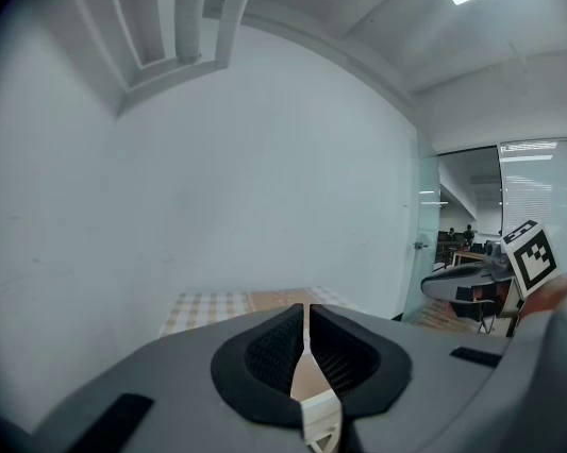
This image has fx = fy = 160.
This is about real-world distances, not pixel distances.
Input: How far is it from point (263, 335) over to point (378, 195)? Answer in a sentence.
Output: The segment joining point (263, 335) and point (378, 195) has a length of 1439 millimeters.
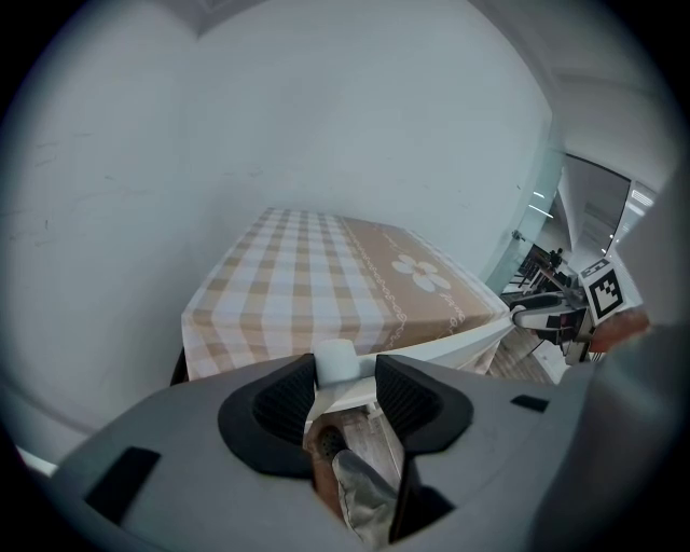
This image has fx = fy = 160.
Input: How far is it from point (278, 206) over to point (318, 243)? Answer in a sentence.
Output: The segment joining point (278, 206) and point (318, 243) has a length of 425 millimeters.
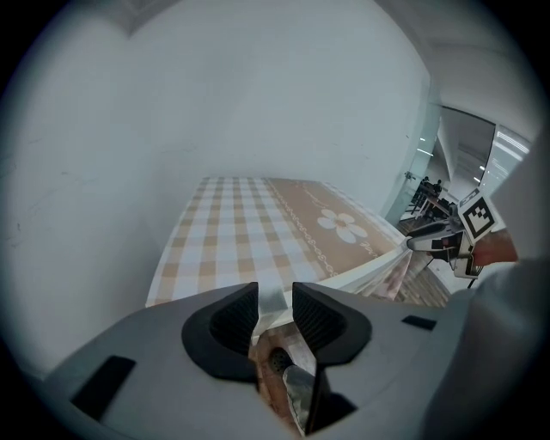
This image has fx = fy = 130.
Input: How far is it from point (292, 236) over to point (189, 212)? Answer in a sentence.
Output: The segment joining point (292, 236) and point (189, 212) has a length of 299 millimeters.
